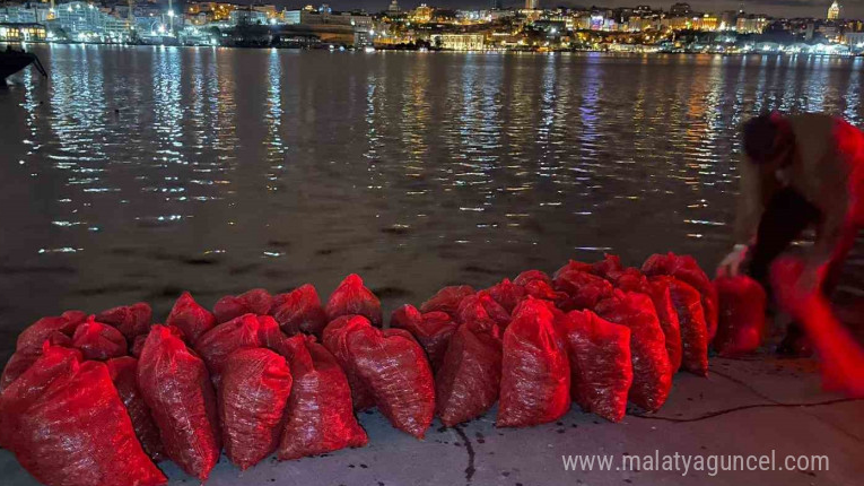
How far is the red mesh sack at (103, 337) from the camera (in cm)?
350.6
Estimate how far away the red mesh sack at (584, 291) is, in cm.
434.4
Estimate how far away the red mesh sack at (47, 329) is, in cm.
356.2
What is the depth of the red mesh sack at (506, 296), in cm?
430.1
